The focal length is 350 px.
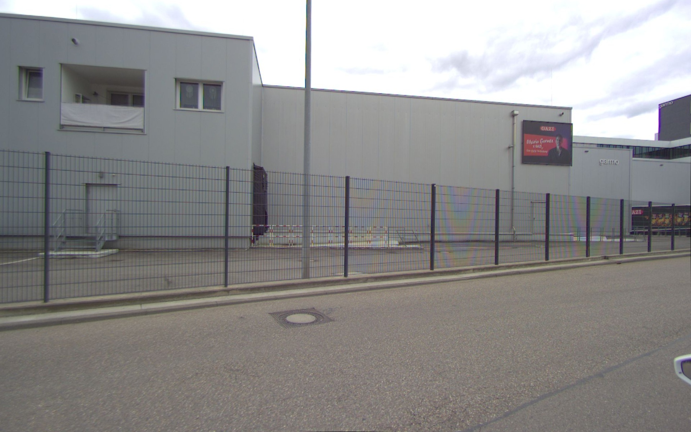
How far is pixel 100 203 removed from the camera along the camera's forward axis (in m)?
15.8

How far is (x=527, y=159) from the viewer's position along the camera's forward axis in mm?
25656

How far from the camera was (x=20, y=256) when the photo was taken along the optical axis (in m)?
12.6

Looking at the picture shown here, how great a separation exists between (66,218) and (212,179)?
248 inches

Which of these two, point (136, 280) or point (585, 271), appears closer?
point (136, 280)

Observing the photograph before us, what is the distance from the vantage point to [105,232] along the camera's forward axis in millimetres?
14840

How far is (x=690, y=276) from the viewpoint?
30.7 ft

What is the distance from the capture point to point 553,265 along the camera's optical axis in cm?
1071

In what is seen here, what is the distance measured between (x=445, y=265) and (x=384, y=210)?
1482 cm

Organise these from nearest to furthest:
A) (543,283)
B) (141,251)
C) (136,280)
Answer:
(136,280) → (543,283) → (141,251)

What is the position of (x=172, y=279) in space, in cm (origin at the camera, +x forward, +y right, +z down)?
(770, -382, 126)

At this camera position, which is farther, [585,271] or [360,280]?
[585,271]

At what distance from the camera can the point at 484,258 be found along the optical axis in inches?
457

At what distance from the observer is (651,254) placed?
14.3m

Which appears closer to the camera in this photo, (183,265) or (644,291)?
(644,291)

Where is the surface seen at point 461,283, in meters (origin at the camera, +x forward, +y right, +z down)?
(7.86, 2.52, 1.39)

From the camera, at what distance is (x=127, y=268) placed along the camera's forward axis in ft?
30.8

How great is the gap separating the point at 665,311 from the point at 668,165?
57.4m

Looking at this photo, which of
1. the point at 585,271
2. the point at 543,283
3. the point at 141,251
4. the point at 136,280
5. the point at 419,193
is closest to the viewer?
the point at 136,280

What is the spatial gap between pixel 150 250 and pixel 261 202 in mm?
5719

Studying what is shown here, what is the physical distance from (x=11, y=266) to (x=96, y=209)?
592 cm

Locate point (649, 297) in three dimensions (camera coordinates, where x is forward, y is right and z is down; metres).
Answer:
(6.83, 5.80, 1.46)

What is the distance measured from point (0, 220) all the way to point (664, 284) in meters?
23.2
